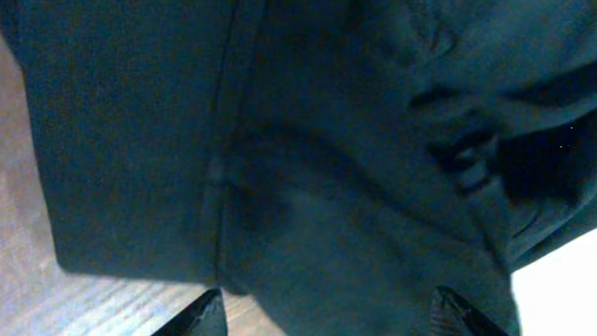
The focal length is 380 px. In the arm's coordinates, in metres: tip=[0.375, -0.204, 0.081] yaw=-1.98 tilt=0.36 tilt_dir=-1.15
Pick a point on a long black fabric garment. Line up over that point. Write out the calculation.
Long black fabric garment: at (329, 143)
Where the gripper would land: (286, 216)
Offset right in the image ≈ 0.019 m
Offset up in the image ≈ 0.031 m
Image right, in the arm's axes = (cos(yaw), sin(yaw)) = (cos(-1.98), sin(-1.98)) = (-0.398, -0.917)
Image up, in the arm's axes = (-sin(yaw), cos(yaw)) = (0.917, -0.398)
Move = offset right · image right + offset up · image up = 0.019 · (-0.398, -0.917) + 0.031 · (0.917, -0.398) = (0.021, -0.030) m
Target = tip + move = (0.375, -0.204) + (0.021, -0.030) = (0.396, -0.234) m
Distance to move = √(0.021² + (-0.030)²) = 0.037 m
Lined up before the move (within 0.02 m)? 0.037 ≥ 0.02, so no
